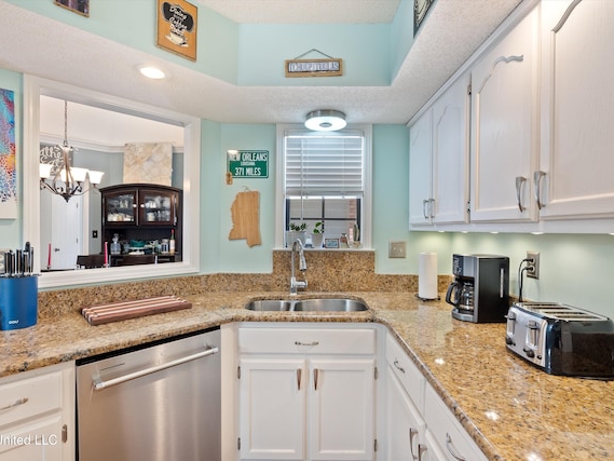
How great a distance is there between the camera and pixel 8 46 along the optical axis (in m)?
1.32

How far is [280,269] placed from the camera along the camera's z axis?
2321mm

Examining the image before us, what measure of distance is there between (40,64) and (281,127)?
1.34m

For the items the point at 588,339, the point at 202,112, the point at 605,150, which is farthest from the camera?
the point at 202,112

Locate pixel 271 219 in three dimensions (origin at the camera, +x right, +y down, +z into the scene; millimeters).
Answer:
(-261, -79, 2344)

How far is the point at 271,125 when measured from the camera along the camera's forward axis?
2.34 metres

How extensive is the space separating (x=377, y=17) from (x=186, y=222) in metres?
1.69

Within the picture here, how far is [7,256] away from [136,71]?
3.33ft

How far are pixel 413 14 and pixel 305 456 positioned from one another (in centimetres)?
220

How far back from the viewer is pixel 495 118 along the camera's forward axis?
122 centimetres

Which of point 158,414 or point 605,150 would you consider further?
point 158,414

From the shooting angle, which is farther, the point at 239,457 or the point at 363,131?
the point at 363,131

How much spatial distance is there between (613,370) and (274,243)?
1.83 m

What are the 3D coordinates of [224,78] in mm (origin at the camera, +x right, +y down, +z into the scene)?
(-424, -785, 1654)

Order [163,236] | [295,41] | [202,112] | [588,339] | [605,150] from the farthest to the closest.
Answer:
[163,236] > [202,112] > [295,41] > [588,339] > [605,150]

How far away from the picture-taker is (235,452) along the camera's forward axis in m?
1.73

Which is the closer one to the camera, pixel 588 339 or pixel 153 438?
pixel 588 339

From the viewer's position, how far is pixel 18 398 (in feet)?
3.60

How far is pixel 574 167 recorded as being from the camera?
0.87 meters

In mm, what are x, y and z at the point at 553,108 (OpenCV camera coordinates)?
(721, -357, 939)

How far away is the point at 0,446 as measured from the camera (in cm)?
107

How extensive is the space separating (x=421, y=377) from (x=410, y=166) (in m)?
1.49

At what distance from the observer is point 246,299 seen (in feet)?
6.74
